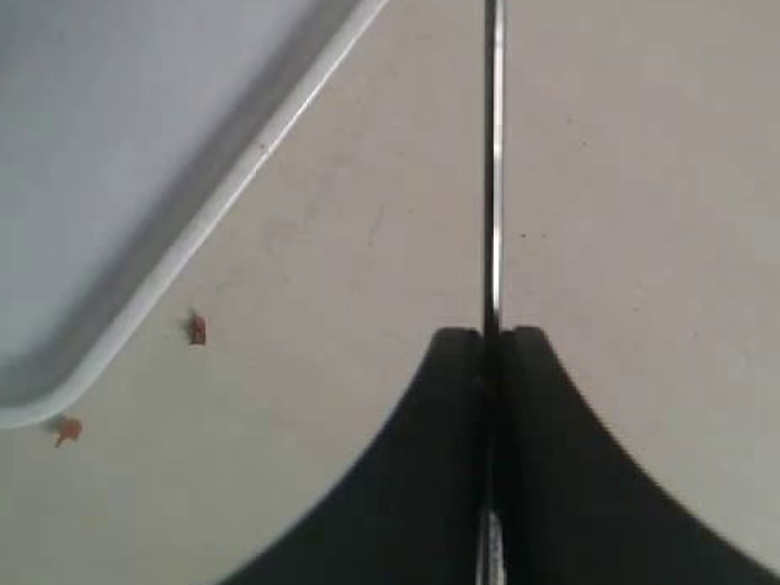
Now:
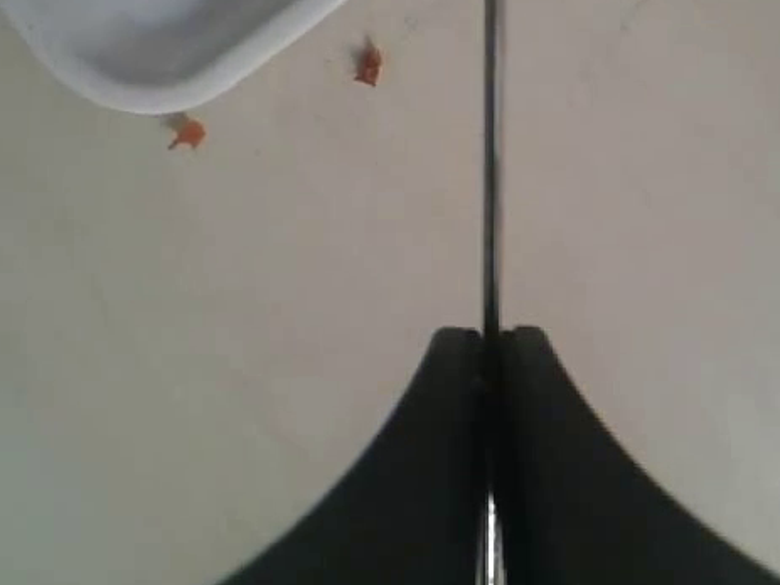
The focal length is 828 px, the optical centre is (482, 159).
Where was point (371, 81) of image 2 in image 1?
[202, 342]
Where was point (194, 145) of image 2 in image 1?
[75, 438]
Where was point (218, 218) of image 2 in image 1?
[107, 490]
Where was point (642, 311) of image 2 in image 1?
hidden
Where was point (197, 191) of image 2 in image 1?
[86, 473]
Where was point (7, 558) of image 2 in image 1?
out of view
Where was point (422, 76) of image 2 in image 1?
[239, 325]
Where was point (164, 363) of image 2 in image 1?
out of view
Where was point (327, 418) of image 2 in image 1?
out of view
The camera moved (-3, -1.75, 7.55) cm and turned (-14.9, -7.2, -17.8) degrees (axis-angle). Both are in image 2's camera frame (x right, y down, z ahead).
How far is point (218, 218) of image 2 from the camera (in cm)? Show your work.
Same point in image 1: (107, 490)
Lens distortion: small
Without the rotation = (107, 490) rotated by (14.9, 7.2, 17.8) degrees = (197, 152)
Shift in y = 152 − 218 = -66 px
Pixels from centre = 152 − 159 = -7 px
Depth = (focal length × move down − pixels from centre × move ahead) / shift = (828 × (-1.75) − (-7) × 7.55) / (-66) = (-1449 − (-52.85)) / (-66) = -1396.15 / (-66) = 21.2 cm
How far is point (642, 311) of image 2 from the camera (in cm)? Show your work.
Same point in image 1: hidden, so can't triangulate
Estimated depth ≈ 19.8 cm
